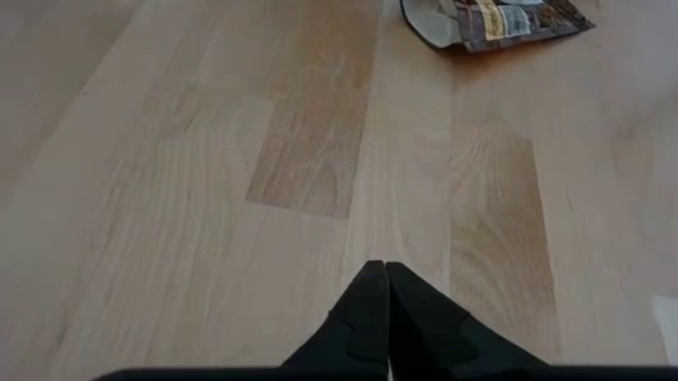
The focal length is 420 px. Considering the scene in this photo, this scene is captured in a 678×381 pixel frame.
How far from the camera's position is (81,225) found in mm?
157

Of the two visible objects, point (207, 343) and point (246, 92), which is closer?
point (207, 343)

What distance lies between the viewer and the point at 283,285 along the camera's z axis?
0.501ft

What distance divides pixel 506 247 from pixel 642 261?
0.063 m

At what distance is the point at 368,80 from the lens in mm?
219

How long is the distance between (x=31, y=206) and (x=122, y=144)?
41mm

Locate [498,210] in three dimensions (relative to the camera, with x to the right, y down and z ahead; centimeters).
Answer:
(7.1, 0.9, 18.2)

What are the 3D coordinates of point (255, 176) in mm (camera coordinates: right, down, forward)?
(-35, -6, 178)

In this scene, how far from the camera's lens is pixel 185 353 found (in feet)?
0.445

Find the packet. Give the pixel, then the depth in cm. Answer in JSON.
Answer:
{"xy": [490, 5], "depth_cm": 23.4}

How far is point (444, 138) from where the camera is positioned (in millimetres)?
203

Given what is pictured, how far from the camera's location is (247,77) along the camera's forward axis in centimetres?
21.0

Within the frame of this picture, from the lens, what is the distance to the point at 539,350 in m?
0.149

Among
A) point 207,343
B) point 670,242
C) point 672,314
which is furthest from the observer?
point 670,242

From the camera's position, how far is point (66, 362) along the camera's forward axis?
130 mm

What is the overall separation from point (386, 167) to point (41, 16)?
0.629 feet

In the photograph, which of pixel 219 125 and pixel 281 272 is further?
pixel 219 125

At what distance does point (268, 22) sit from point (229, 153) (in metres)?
0.095
